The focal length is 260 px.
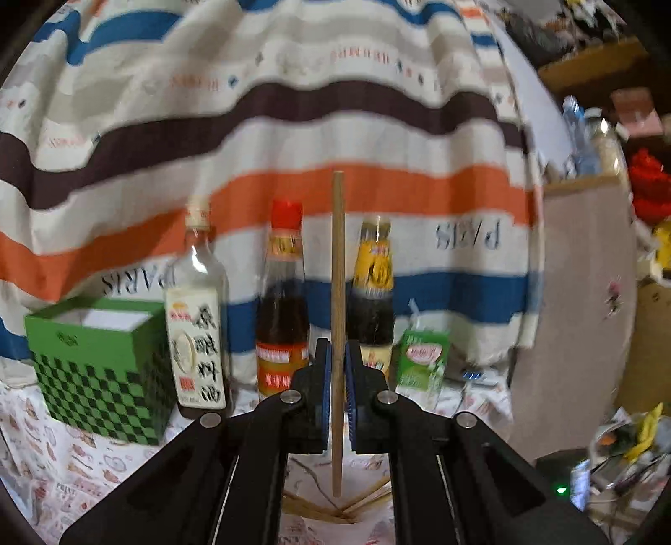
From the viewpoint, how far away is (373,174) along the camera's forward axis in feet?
0.96

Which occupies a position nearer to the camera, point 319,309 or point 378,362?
point 378,362

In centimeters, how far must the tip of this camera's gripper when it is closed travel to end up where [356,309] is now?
16.4

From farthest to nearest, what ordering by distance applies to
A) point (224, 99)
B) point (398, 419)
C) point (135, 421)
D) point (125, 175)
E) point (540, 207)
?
point (540, 207)
point (224, 99)
point (125, 175)
point (135, 421)
point (398, 419)

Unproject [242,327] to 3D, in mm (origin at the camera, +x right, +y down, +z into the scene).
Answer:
(-106, 55, 281)

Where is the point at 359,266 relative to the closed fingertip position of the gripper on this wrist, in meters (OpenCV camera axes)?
(0.029, -0.050, 0.164)

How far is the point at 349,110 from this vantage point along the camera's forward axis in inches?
10.62

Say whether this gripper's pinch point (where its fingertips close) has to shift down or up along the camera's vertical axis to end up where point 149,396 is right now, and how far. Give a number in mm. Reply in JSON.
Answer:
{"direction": "down", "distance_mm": 80}

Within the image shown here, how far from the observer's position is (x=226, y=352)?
0.27m

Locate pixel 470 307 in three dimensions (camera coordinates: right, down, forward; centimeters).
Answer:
(17.7, 3.6, 30.1)

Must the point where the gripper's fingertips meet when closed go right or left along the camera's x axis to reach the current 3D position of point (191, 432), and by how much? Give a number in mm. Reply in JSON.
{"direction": "left", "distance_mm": 42}

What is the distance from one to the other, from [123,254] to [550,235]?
623 millimetres

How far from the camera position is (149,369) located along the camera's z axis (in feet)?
0.64

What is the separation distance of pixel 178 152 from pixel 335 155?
0.20 metres

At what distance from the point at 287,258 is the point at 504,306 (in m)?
0.27

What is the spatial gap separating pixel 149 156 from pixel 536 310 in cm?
57.2

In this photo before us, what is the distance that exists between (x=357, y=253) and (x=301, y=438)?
25.0 cm

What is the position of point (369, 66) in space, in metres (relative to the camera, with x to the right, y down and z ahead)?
(0.048, -0.290, 0.259)

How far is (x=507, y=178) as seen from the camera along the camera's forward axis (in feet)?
0.89

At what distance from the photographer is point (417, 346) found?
0.32 m

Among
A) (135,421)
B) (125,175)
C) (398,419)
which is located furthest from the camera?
(125,175)

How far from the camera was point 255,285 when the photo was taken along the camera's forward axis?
28.1cm

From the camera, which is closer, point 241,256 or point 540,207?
point 241,256

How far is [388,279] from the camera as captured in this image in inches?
11.34

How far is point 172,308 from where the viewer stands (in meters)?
0.23

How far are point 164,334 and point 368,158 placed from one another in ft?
1.05

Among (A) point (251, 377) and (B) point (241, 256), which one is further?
(A) point (251, 377)
